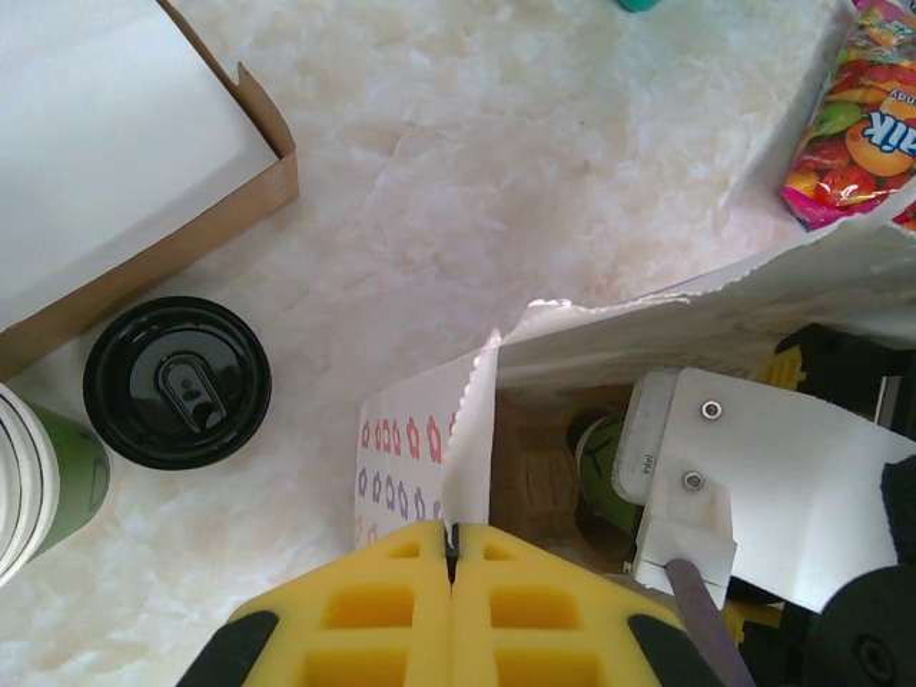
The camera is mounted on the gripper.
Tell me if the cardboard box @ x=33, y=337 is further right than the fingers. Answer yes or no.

No

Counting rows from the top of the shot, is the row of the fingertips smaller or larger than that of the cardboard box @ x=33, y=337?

Larger

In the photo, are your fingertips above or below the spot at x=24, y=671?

Above

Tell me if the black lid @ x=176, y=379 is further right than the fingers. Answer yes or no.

No

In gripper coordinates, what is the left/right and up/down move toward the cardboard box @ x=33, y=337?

Left 20.9 centimetres / down 4.5 centimetres

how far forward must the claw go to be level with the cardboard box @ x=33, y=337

18.1 centimetres

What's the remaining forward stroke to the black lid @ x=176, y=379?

19.5 centimetres

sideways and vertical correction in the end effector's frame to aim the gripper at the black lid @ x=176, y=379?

Left 15.0 centimetres / down 7.7 centimetres

